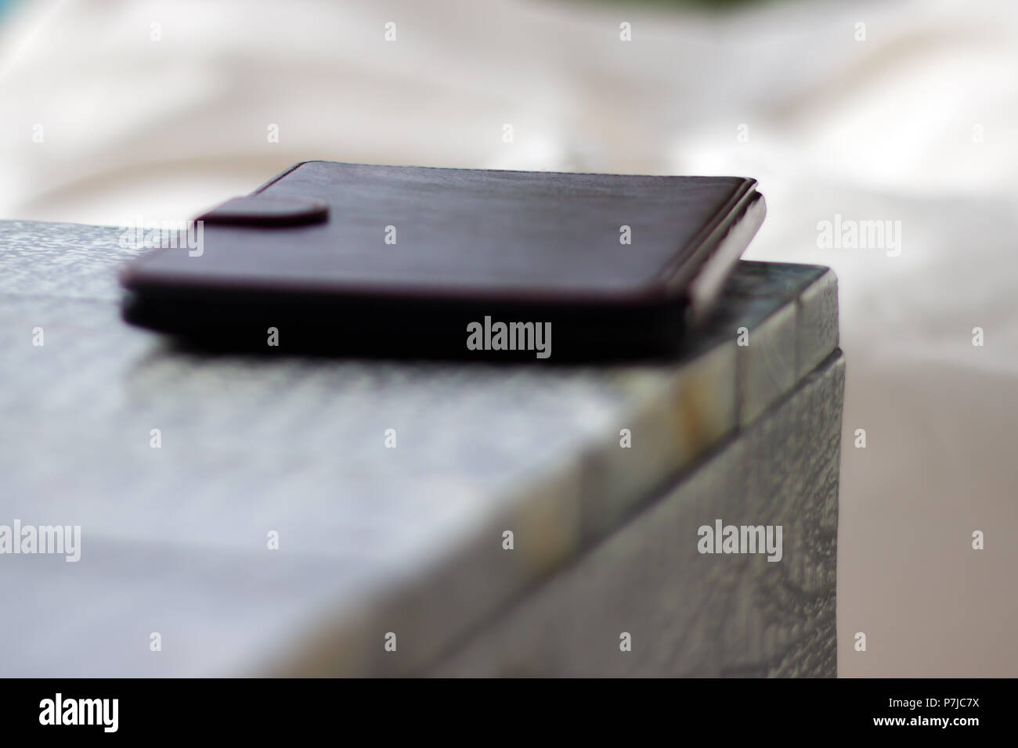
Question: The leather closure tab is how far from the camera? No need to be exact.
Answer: 0.39 meters

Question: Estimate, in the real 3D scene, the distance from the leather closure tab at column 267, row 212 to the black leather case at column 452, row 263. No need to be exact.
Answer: 0.05 meters

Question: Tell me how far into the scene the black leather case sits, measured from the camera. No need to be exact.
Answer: 0.36 meters

